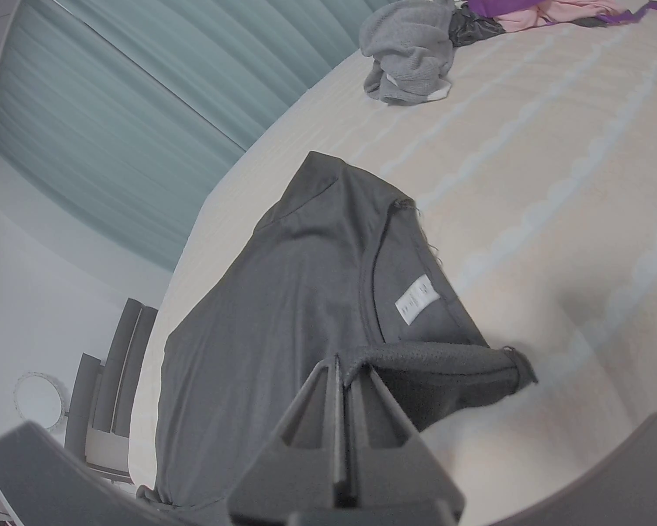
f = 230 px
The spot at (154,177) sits one hundred forty centimetres from the camera.
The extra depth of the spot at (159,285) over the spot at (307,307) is one hundred eighty-one centimetres.
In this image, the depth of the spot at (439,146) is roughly nineteen centimetres.
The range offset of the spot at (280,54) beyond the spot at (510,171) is eighty-three centimetres.
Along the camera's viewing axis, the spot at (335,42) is ninety-four centimetres out.
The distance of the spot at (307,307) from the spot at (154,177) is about one hundred eighty-nine centimetres.
